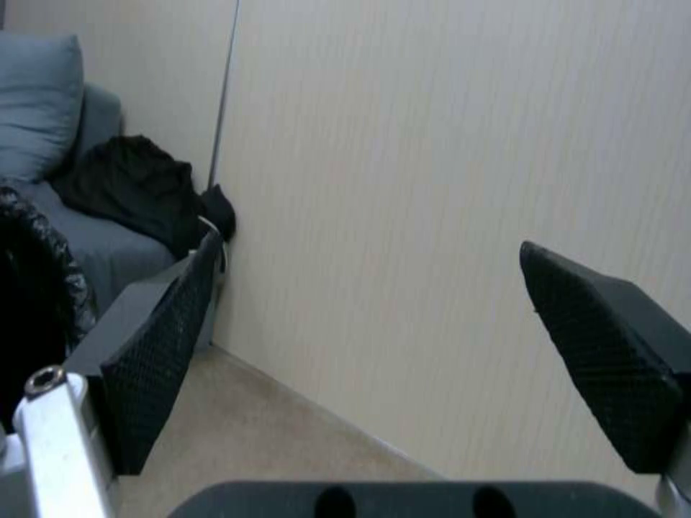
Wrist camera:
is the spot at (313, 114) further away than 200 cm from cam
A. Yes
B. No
B. No
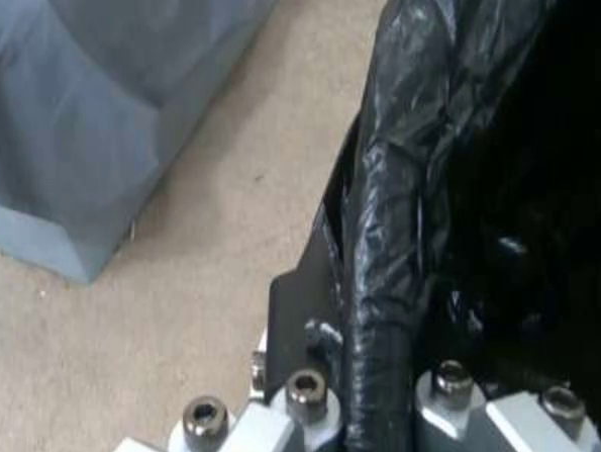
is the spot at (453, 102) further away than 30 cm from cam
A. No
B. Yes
A. No
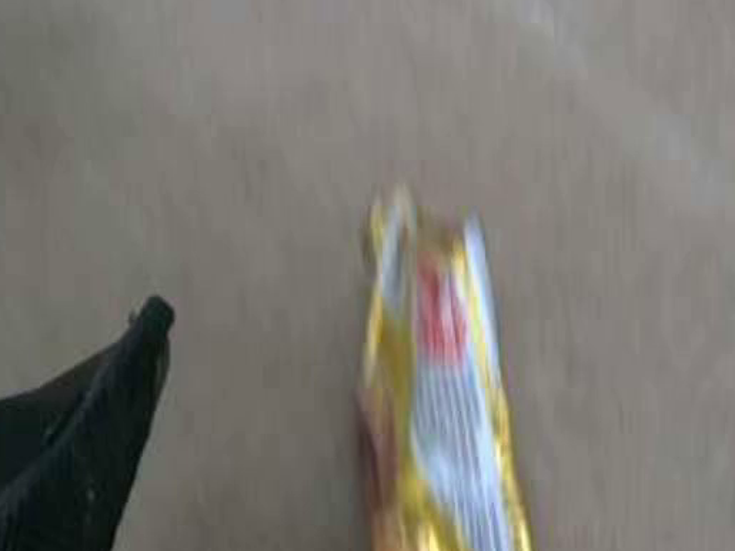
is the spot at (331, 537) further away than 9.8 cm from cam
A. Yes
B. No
A. Yes
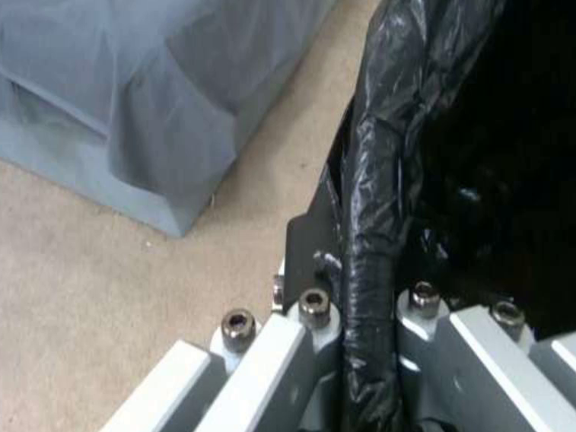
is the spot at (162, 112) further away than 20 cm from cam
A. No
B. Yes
B. Yes
